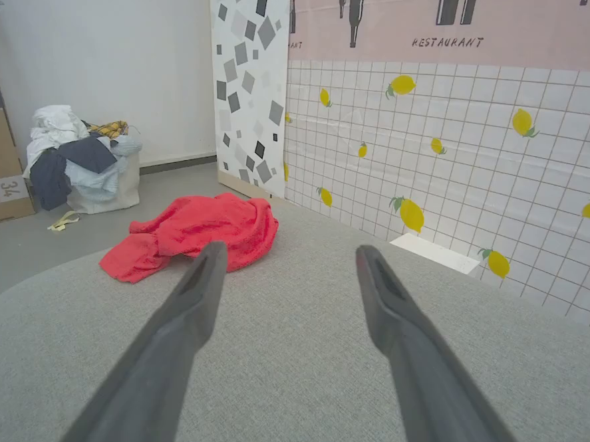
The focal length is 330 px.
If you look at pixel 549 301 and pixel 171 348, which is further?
pixel 549 301

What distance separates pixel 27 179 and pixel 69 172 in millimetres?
304

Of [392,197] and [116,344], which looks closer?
[116,344]

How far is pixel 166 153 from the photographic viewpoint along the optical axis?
200.0 cm

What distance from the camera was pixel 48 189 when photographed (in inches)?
49.85

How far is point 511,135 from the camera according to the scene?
0.783m

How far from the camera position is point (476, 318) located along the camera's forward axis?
35.1 centimetres

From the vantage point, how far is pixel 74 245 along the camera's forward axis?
1204 millimetres

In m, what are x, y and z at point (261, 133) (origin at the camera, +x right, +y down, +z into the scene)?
(-0.149, -0.383, 1.444)

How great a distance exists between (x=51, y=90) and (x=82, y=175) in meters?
0.588

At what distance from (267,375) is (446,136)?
32.70 inches

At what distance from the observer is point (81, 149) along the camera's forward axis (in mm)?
1240

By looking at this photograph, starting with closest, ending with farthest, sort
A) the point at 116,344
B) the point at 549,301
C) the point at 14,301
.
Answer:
the point at 116,344
the point at 14,301
the point at 549,301

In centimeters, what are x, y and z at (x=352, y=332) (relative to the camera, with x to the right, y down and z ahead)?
(5.4, 10.6, 31.5)

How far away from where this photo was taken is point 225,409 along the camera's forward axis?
24.2 centimetres

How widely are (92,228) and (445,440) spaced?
60.71 inches

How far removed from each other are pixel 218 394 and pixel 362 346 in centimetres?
13.1

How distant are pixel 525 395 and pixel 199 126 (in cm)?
211.9

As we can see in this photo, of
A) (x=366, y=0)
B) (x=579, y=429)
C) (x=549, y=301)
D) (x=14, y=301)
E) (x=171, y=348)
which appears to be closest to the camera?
(x=171, y=348)

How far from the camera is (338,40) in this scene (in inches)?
41.26

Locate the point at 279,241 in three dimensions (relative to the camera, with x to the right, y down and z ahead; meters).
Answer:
(-0.023, 0.031, 0.482)

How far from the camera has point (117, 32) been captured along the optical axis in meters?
1.577

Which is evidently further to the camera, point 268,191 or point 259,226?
point 268,191
